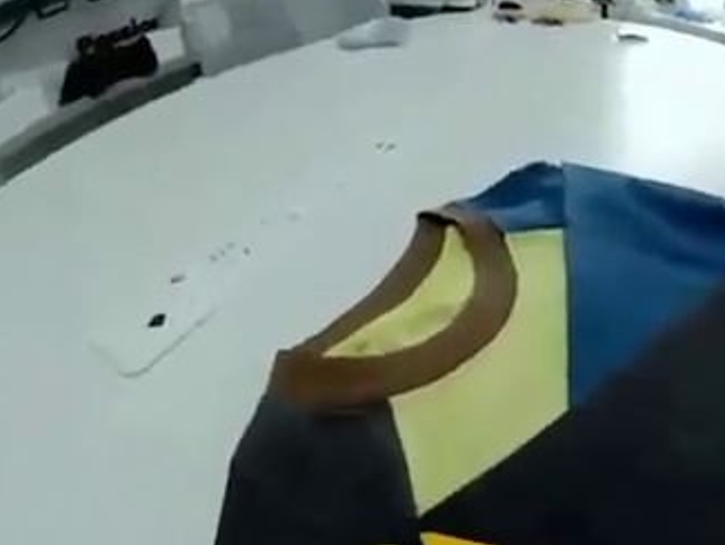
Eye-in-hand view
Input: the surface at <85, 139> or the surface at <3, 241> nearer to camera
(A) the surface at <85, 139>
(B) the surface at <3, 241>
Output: B
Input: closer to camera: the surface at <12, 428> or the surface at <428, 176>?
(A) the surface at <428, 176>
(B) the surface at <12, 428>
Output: B
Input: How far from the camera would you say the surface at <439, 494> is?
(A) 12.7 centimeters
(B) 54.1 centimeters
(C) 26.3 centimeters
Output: A
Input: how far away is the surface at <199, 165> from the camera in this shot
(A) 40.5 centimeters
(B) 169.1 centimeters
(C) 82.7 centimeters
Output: A
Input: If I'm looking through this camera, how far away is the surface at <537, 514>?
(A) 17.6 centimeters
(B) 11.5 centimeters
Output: B
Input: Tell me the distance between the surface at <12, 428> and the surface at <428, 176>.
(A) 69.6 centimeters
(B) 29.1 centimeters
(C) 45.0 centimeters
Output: B
